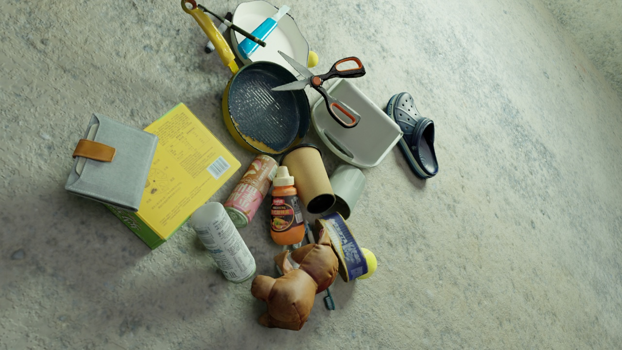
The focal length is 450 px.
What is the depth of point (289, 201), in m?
0.824
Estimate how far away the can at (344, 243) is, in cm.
89.8
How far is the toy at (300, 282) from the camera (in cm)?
81.6
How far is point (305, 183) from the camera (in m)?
0.852
